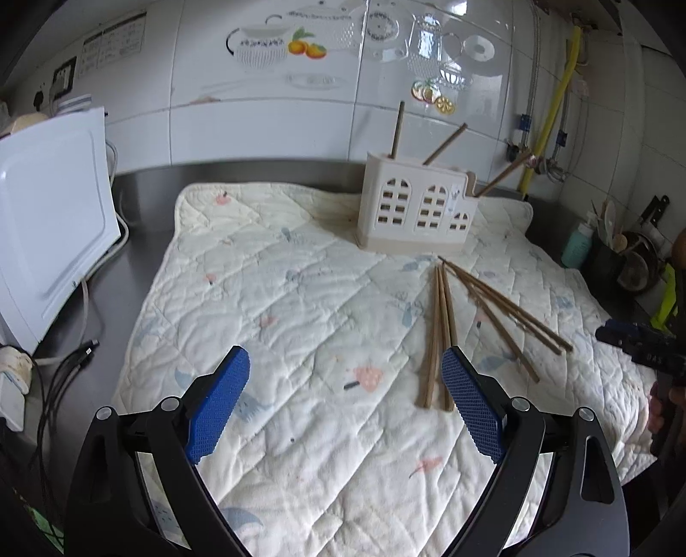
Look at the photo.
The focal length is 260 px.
Looking through the camera, point [551, 295] is about 35.9 centimeters away.
From the camera's viewpoint, the farther of point [188, 199] and point [246, 456] is point [188, 199].
Measured from the camera, point [322, 135] is 41.1 centimeters away.
Of the two, point [257, 492] and point [197, 122], the one nearest the camera is point [257, 492].
